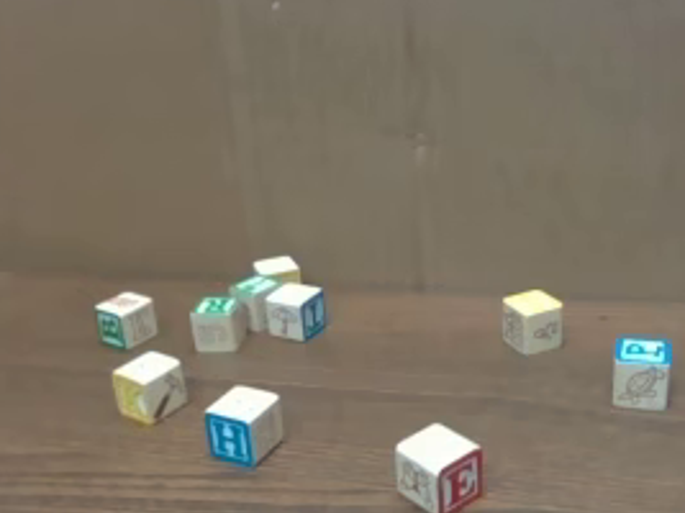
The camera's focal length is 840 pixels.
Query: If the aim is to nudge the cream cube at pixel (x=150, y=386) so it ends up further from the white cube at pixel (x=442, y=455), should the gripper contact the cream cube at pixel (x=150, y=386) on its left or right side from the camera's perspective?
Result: right
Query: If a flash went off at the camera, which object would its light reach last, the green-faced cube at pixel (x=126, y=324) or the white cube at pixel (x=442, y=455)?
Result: the green-faced cube
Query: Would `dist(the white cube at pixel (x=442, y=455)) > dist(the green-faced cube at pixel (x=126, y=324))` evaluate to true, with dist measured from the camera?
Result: no
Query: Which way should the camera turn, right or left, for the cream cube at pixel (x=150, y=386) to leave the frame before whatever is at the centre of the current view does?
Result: right
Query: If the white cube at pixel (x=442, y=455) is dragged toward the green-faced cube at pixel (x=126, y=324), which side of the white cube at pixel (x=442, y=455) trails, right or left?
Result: right
